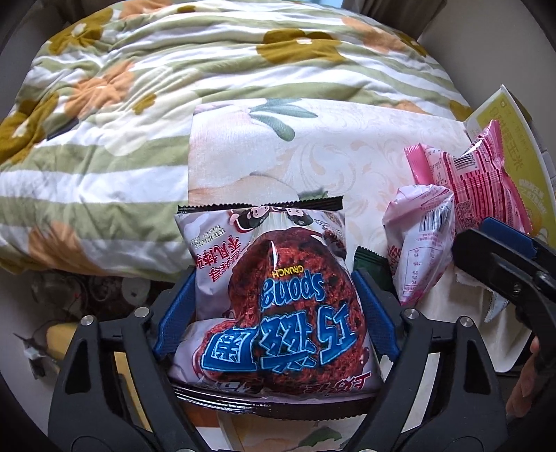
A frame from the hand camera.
Kindly provide the distance between the point at x=272, y=227 and the puffed chocolate snack bag located at x=278, y=306. Answer in centimetres. Reply in plain English. -> Close to 3.6 cm.
Between the point at x=451, y=226 and the point at x=311, y=195, how far is it, in centimetres? Reply in plain English. -> The distance is about 11.1 cm.
Tell me the distance from the camera to the floral tablecloth located at x=348, y=156. Answer in centimetres. Reply in plain English. -> About 18.4 cm.
Depth-wise, how much farther is the point at x=311, y=195 than the point at x=227, y=290, in centimetres? Reply in plain English. -> Approximately 7.9 cm.
Is the puffed chocolate snack bag located at x=278, y=306 at less than 12 cm from the camera? -> yes
